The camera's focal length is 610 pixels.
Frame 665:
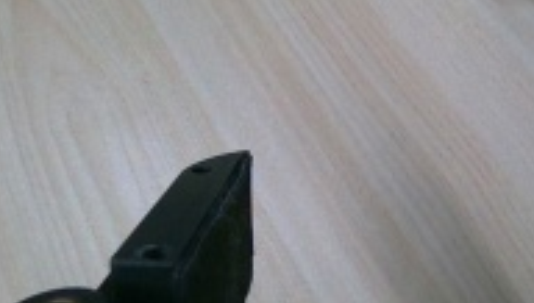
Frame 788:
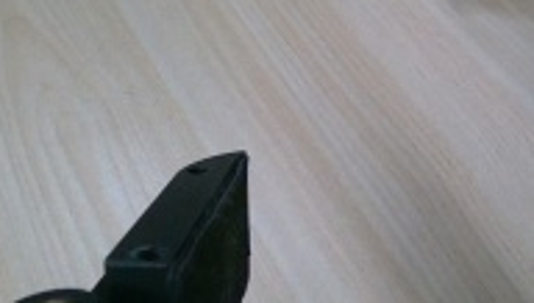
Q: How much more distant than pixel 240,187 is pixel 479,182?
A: 0.066 metres
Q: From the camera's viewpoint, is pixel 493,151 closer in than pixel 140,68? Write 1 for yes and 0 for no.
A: 1
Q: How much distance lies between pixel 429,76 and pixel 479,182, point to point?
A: 0.036 metres
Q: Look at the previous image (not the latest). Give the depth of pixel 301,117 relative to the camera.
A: 0.174 metres
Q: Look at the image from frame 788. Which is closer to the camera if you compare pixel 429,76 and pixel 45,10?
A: Pixel 429,76
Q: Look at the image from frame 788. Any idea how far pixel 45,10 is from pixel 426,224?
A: 0.160 metres
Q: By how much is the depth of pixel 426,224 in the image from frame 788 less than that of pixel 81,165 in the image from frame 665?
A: 0.033 metres
